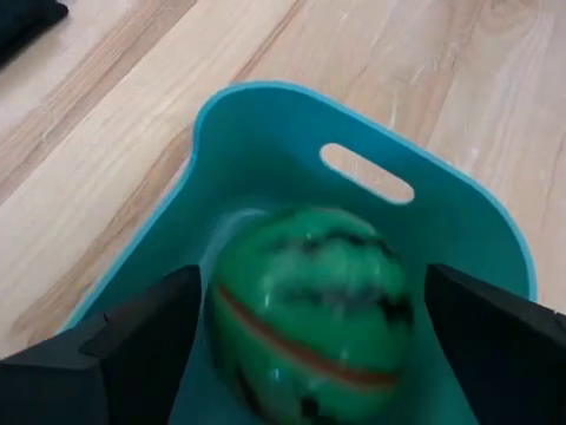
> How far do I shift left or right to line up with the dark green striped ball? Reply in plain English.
Just about 0.2 centimeters to the left.
